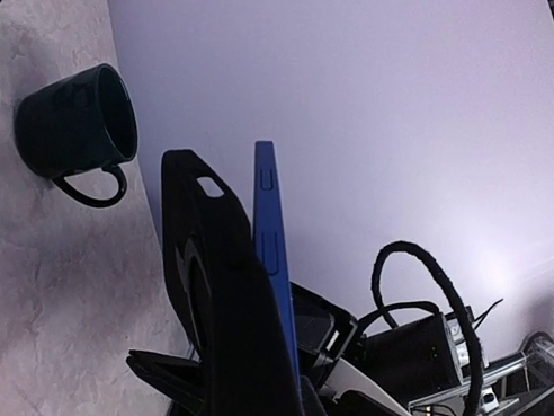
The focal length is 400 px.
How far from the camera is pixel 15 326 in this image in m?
0.230

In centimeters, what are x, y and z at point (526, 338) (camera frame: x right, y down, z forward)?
(59.1, 31.0, 78.0)

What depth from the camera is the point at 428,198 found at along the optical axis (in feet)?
2.390

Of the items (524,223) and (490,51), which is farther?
(524,223)

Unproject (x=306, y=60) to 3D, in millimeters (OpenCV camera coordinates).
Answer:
(56, -267, 688)

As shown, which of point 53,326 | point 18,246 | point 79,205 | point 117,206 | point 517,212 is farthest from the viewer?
point 517,212

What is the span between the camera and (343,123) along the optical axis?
27.73 inches

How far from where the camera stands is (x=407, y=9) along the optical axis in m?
0.680

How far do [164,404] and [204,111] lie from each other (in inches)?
19.22

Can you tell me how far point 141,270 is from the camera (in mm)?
523

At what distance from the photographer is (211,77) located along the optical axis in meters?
0.685

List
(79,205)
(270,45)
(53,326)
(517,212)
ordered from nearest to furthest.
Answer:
1. (53,326)
2. (79,205)
3. (270,45)
4. (517,212)

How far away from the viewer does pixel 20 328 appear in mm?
236

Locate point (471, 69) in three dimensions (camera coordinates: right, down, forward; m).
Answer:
(0.391, -0.272, 0.698)

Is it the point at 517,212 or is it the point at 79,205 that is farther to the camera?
the point at 517,212

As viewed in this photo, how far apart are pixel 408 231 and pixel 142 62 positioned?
1.948 ft

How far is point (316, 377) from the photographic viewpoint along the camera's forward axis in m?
0.197

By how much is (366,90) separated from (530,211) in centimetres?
44.6

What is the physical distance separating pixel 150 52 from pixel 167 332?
1.617 feet

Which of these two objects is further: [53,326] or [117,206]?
[117,206]

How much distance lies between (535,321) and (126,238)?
2.895 ft

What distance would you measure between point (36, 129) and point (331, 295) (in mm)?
603

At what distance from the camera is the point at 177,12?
66.7cm
